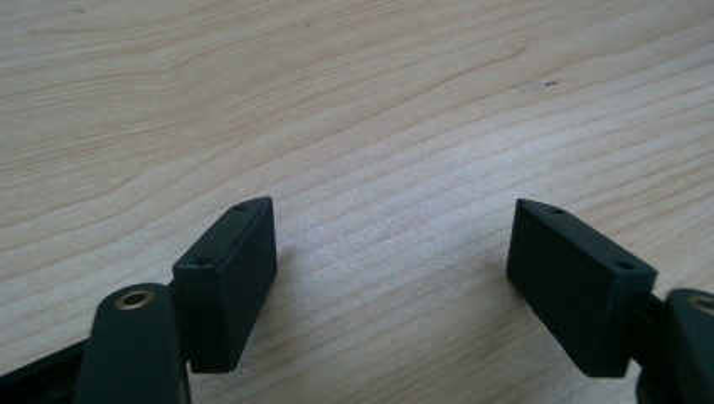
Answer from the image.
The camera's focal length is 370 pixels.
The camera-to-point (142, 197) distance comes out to 0.119 m.
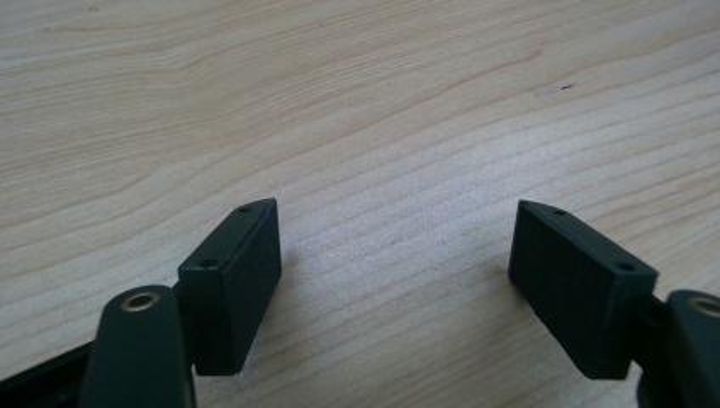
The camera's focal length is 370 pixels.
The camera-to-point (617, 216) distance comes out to 0.116 m.
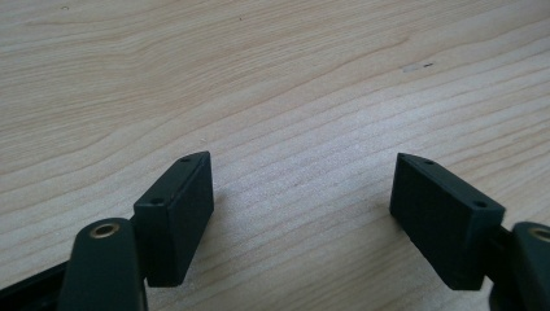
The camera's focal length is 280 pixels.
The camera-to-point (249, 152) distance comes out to 0.119 m.
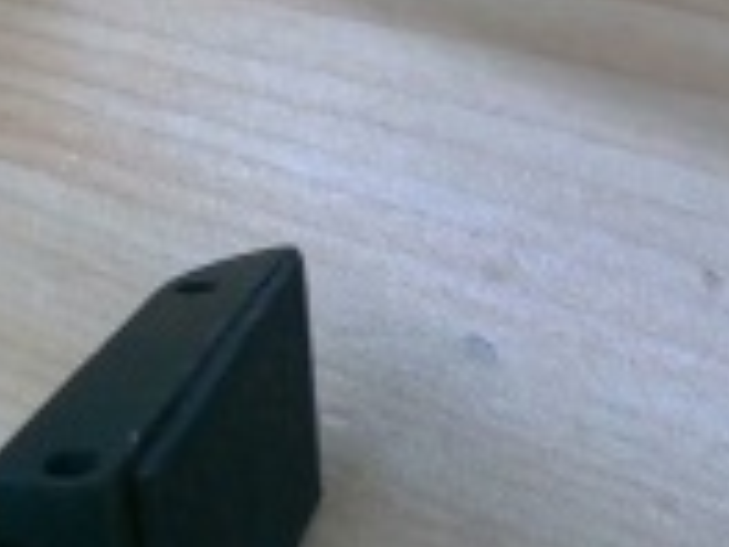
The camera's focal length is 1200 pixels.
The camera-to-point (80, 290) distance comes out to 0.121 m.
